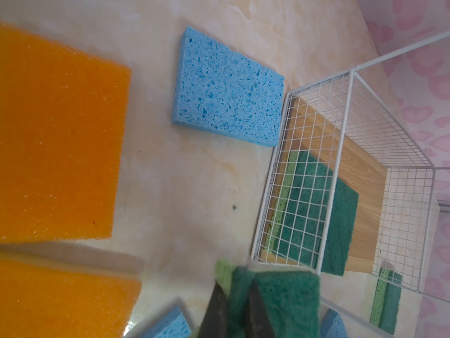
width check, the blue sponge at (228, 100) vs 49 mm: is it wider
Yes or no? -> yes
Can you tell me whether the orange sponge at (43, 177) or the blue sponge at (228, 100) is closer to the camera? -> the orange sponge
